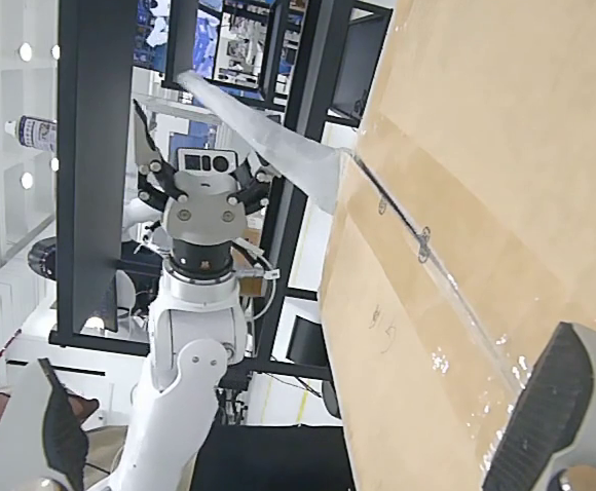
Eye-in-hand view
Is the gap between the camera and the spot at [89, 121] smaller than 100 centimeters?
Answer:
Yes
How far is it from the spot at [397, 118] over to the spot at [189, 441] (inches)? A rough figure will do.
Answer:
About 17 inches
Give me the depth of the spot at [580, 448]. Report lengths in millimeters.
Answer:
About 70 millimeters
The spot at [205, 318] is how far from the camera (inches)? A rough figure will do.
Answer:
About 19 inches
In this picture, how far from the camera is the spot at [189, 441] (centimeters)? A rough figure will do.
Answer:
About 53 centimeters
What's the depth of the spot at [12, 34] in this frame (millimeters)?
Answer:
About 5064 millimeters
